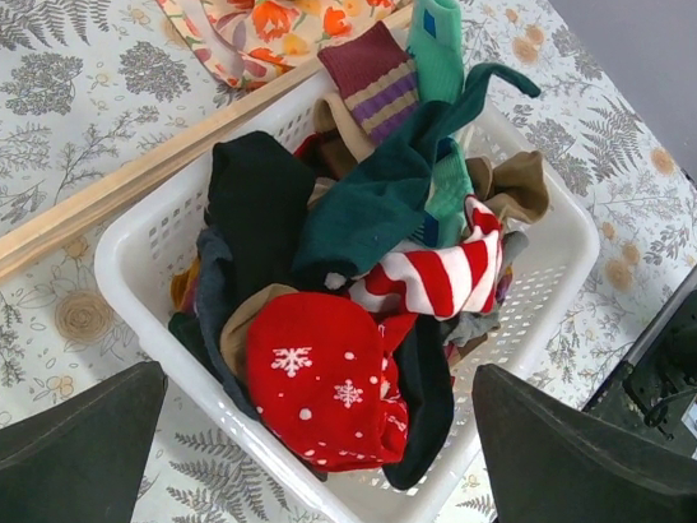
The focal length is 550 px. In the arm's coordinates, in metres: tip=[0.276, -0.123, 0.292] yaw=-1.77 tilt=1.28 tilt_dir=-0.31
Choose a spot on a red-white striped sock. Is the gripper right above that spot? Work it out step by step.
Red-white striped sock: pixel (436, 282)
Going straight down, the gripper lands at: (183, 463)
Gap right in the image ~ 0.106 m
Gap up in the image ~ 0.084 m
Image right, in the arm's axes = (cos(yaw), sin(yaw)) = (cos(-1.77), sin(-1.77)) = (-0.198, -0.980)
Image up, in the arm's axes = (-sin(yaw), cos(yaw)) = (0.980, -0.198)
Move = gap right * image right + gap up * image up = 0.106 * (-0.198, -0.980) + 0.084 * (0.980, -0.198) = (0.061, -0.121) m
Goal = tip + move = (0.276, -0.123) + (0.061, -0.121) = (0.337, -0.244) m
Length of the move = sqrt(0.061**2 + (-0.121)**2) = 0.136 m
Lined up (within 0.02 m)? 0.136 >= 0.02, so no
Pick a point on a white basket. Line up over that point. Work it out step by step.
White basket: pixel (384, 517)
Going straight down, the gripper lands at: (183, 463)
Gap right in the image ~ 0.113 m
Gap up in the image ~ -0.036 m
Image right, in the arm's axes = (cos(yaw), sin(yaw)) = (cos(-1.77), sin(-1.77)) = (-0.198, -0.980)
Image up, in the arm's axes = (-sin(yaw), cos(yaw)) = (0.980, -0.198)
Move = gap right * image right + gap up * image up = 0.113 * (-0.198, -0.980) + (-0.036) * (0.980, -0.198) = (-0.058, -0.104) m
Goal = tip + move = (0.276, -0.123) + (-0.058, -0.104) = (0.218, -0.227) m
Length of the move = sqrt((-0.058)**2 + (-0.104)**2) = 0.119 m
Lined up already (within 0.02 m)? 0.119 >= 0.02, so no
